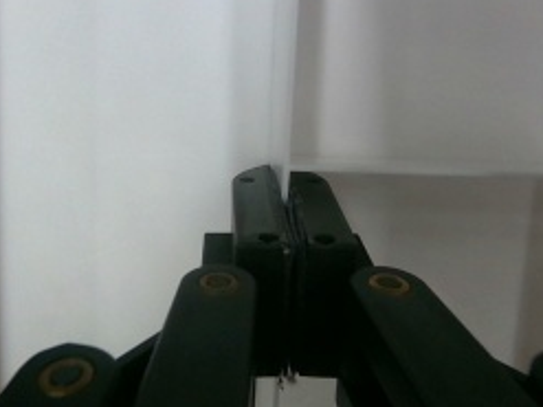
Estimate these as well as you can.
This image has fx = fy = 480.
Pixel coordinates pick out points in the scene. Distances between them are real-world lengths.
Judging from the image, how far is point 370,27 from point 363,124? around 37 mm
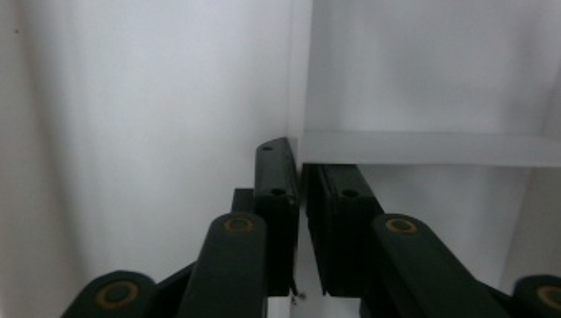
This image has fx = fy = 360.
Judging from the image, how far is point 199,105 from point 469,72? around 81 mm
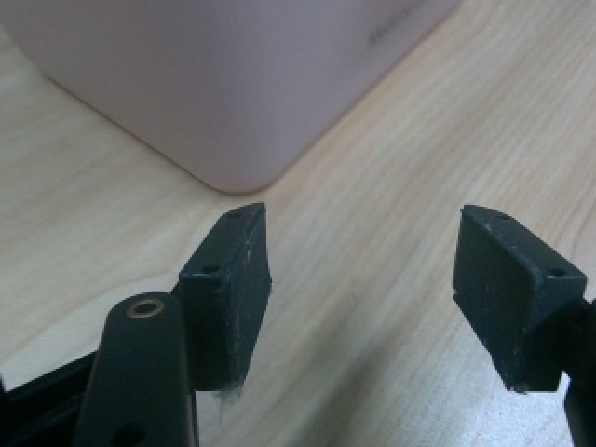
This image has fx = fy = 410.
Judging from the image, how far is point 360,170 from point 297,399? around 93 mm
